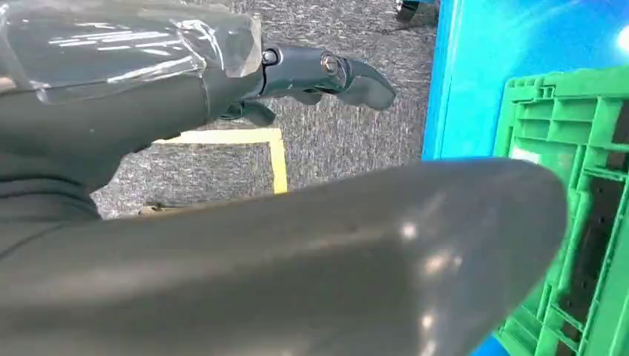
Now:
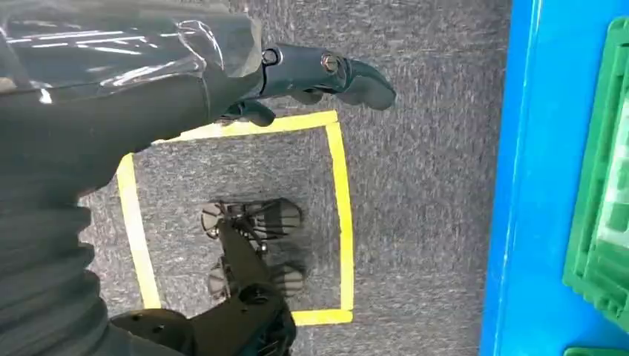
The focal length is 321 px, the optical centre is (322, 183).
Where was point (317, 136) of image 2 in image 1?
[260, 151]
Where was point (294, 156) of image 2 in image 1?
[237, 169]
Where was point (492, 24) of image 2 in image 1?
[427, 65]
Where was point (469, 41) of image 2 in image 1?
[407, 78]
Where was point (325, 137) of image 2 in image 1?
[268, 153]
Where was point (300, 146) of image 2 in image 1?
[243, 159]
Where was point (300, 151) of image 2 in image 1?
[242, 164]
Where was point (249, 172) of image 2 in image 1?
[190, 180]
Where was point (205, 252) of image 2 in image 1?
hidden
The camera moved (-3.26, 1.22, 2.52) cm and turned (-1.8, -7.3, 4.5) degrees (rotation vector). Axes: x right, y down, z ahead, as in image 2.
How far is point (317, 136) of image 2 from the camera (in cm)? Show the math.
Match in image 1: (260, 151)
Lens distortion: small
Without the rotation = (260, 151) rotated by (1.8, 7.3, -4.5) degrees = (299, 145)
Shift in x = 299 - 317 = -18 px
Pixels from centre = 299 - 322 = -23 px
Depth = (focal length · move right - pixels from centre · move ahead) / shift = (321 · (-3.26) - (-23) · 2.52) / (-18) = (-1046.46 - (-57.96)) / (-18) = -988.5 / (-18) = 54.9 cm
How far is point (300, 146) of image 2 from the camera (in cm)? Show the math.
Match in image 1: (243, 159)
Lens distortion: small
Without the rotation = (243, 159) rotated by (1.8, 7.3, -4.5) degrees = (283, 154)
Shift in x = 283 - 300 = -17 px
Pixels from centre = 283 - 322 = -39 px
Depth = (focal length · move right - pixels from centre · move ahead) / shift = (321 · (-3.26) - (-39) · 2.52) / (-17) = (-1046.46 - (-98.28)) / (-17) = -948.18 / (-17) = 55.8 cm
